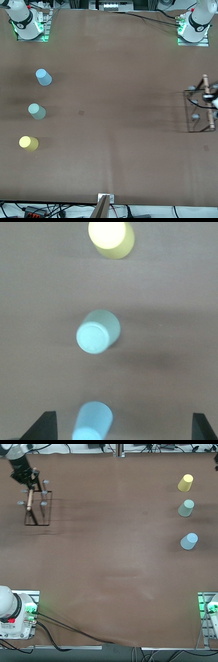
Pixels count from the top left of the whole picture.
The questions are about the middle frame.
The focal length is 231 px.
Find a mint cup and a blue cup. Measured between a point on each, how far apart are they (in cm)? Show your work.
Mint cup: at (98, 332), depth ≈ 38.2 cm
Blue cup: at (92, 427), depth ≈ 43.8 cm
Difference in the image plane ≈ 18.3 cm
Depth difference = 43.8 − 38.2 = 5.6 cm
Straight-line distance = √(difference in the image plane² + depth difference²) = √(18.3² + 5.6²) = 19.1 cm
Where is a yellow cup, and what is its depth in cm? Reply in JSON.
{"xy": [110, 232], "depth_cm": 34.5}
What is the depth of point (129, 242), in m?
0.391
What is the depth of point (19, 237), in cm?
42.7
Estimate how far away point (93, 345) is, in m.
0.388
